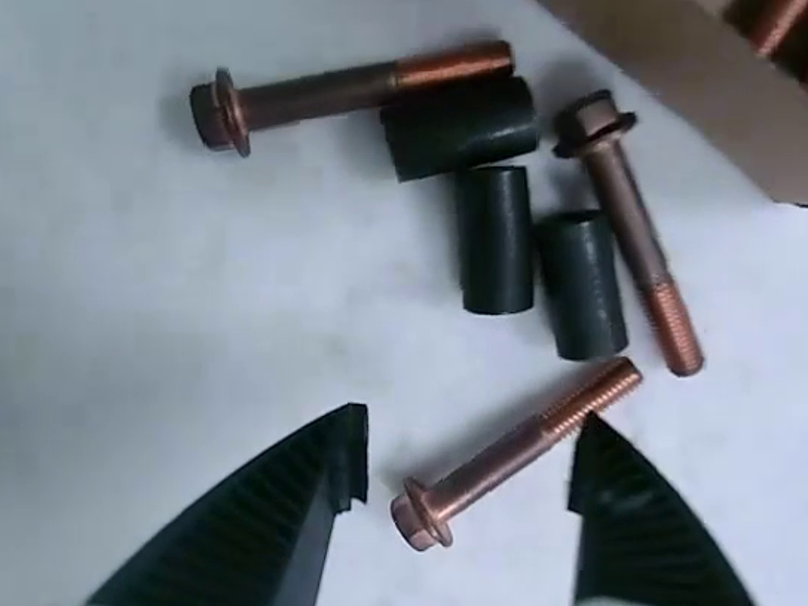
Straight-line distance, the cardboard box near (x=692, y=58) to the sleeve near (x=458, y=125)? Answer in inches. Number only.
Answer: 2
Which is farther from the spot the photo was taken from, the sleeve or the cardboard box?
Answer: sleeve
Can you tell whether the sleeve is broader than 1.8in? (yes/no)
Answer: No.
